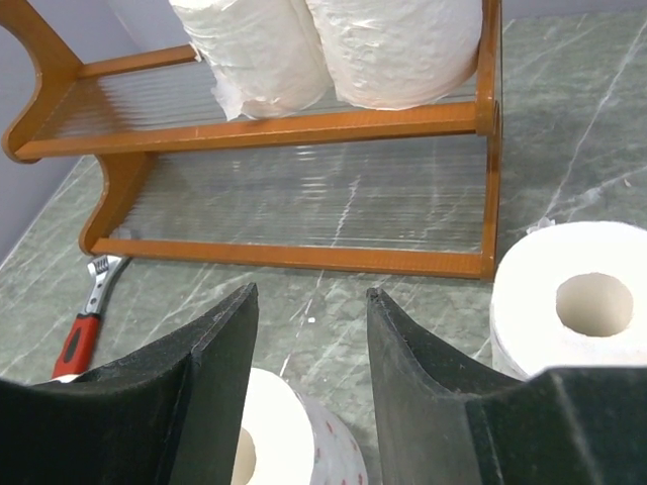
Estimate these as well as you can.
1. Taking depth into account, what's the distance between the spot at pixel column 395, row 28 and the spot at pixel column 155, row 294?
396 mm
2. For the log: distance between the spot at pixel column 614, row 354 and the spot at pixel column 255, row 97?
288 mm
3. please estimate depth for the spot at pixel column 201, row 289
492 mm
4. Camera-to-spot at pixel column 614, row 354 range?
224 mm
